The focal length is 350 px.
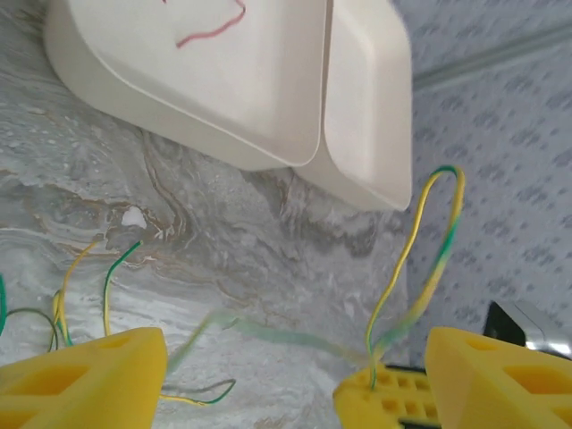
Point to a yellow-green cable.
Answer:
(420, 241)

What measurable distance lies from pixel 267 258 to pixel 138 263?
0.16 m

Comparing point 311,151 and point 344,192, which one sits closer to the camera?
point 311,151

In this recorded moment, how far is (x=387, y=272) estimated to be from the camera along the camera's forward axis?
2.162ft

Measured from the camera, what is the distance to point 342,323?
527mm

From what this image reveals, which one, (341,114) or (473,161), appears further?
(473,161)

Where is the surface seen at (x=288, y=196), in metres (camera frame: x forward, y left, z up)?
(0.458, 0.003, 0.025)

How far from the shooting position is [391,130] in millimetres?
627

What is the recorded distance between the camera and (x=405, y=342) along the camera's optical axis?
0.69 m

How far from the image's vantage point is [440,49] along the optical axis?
29.13 inches

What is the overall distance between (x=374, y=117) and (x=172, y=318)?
20.11 inches

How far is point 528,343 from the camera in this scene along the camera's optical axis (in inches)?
7.03

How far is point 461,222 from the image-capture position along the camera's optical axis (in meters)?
0.74

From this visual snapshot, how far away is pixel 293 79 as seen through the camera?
1.399 ft

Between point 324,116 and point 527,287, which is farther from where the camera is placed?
point 527,287

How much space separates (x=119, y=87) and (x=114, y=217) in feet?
0.35

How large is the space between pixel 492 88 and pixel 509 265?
373 mm

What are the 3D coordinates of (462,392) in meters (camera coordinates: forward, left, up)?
(0.075, -0.037, -0.038)
